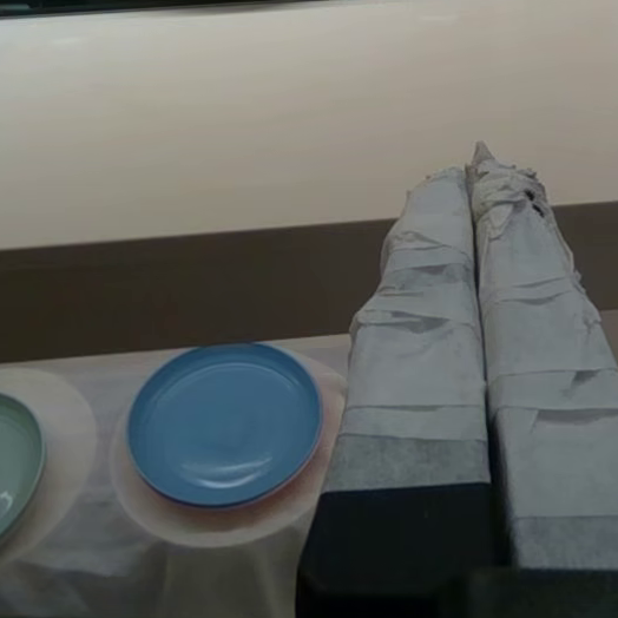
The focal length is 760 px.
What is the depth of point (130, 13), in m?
0.570
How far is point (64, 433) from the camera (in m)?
0.760
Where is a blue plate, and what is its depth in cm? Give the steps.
Pixel: (223, 423)
Edge pixels: (127, 425), (320, 425)
Size in pixels = 320 - 127 = 193 px
Actual size ≈ 18.9 cm
Depth = focal length * actual size / size in pixels = 760 * 18.9 / 193 = 74.4 cm
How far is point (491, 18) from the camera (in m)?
0.564
